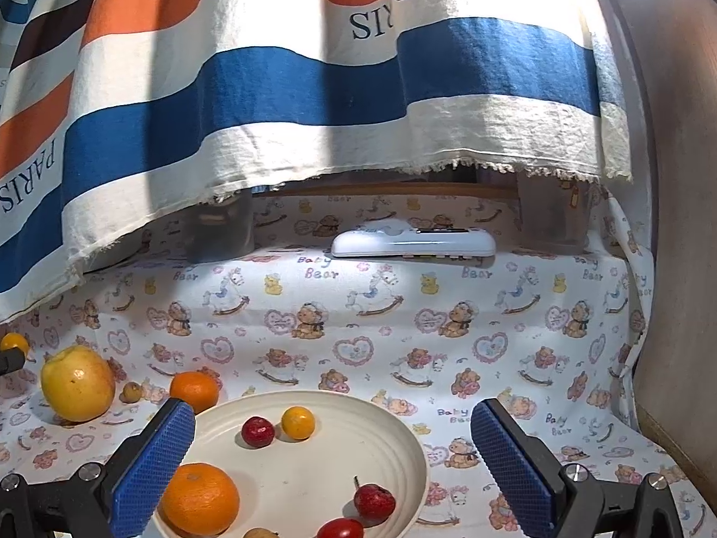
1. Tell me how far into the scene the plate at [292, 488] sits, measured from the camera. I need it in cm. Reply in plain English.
Relative to the camera, the plate at [292, 488] sits at a depth of 20.8 cm.
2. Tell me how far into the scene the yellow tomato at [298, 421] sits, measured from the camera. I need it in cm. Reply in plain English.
Relative to the camera, the yellow tomato at [298, 421] sits at a depth of 25.8 cm.
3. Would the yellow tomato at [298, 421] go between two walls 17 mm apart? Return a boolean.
false
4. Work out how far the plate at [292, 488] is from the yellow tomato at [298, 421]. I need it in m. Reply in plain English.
The distance from the plate at [292, 488] to the yellow tomato at [298, 421] is 0.060 m.
